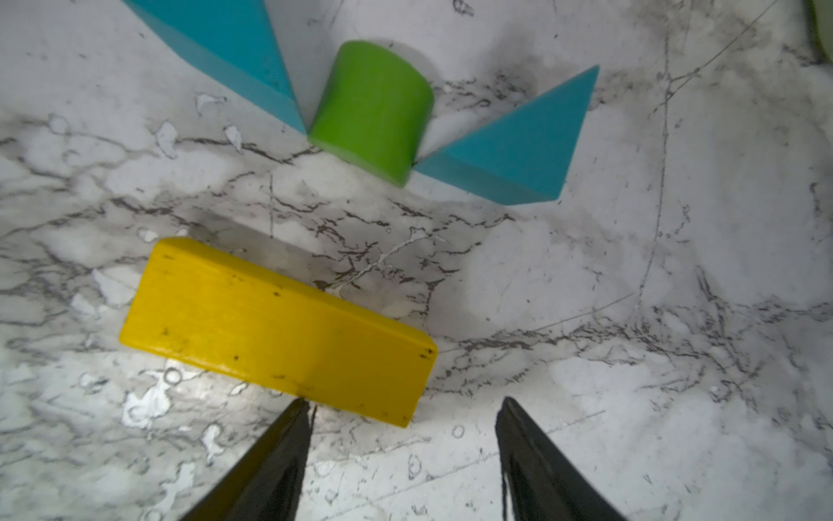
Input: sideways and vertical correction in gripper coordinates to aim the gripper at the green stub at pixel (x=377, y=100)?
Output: Left: 10 millimetres, then up: 87 millimetres
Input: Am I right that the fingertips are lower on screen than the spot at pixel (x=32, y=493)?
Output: No
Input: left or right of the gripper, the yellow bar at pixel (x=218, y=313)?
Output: Left
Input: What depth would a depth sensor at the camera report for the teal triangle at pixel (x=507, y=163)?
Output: About 83 millimetres
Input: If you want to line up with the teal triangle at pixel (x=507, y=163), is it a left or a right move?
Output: Right
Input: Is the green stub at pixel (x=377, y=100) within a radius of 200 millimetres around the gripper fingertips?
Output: Yes
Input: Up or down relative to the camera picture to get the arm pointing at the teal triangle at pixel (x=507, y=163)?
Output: Up
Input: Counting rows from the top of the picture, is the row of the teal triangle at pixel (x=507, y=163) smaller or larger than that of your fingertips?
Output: Smaller
